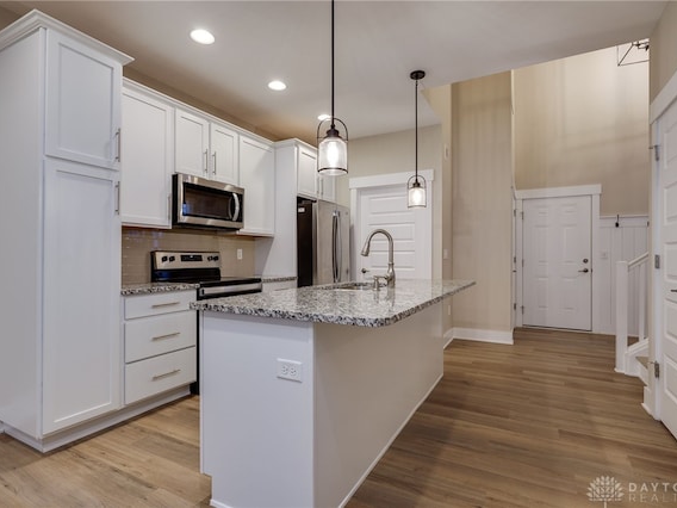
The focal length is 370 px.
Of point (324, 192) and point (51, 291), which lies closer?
point (51, 291)

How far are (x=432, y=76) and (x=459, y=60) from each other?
32cm

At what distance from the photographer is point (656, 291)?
2476mm

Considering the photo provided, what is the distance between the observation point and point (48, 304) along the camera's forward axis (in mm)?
2070

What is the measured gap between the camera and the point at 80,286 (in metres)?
2.22

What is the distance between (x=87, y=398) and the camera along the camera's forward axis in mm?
2256

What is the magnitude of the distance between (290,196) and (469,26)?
91.1 inches

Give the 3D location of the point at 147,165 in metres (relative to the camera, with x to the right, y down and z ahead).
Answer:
(-1.46, -0.68, 2.87)

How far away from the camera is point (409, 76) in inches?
129

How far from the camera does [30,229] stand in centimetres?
208

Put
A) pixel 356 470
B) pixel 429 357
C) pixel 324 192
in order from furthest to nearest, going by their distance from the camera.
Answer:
pixel 324 192 → pixel 429 357 → pixel 356 470

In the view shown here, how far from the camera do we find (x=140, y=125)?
2.81 meters

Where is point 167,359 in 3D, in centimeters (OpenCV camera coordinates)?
(-125, 77, 273)

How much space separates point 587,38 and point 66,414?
421cm

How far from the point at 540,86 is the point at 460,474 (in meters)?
5.95

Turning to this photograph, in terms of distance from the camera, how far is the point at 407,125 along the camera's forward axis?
14.8 ft

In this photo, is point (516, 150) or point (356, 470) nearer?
point (356, 470)

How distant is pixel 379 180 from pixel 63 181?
11.2ft

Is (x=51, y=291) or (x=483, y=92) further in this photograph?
(x=483, y=92)

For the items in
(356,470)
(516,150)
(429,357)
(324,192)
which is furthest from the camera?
(516,150)

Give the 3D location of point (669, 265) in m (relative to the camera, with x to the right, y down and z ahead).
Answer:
(2.00, 0.07, 2.27)

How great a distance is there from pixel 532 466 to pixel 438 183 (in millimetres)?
3191

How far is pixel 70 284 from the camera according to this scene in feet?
7.14
